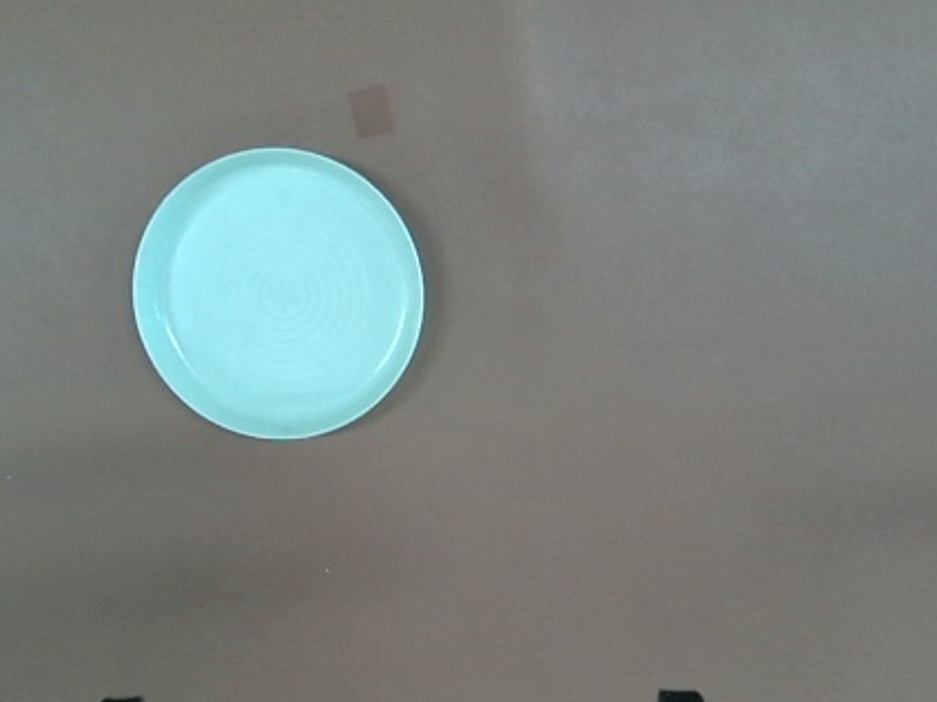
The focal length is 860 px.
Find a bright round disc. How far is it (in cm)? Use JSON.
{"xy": [280, 286], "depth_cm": 55.9}
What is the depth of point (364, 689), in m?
0.606
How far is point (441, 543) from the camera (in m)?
0.590
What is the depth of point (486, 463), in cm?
58.1
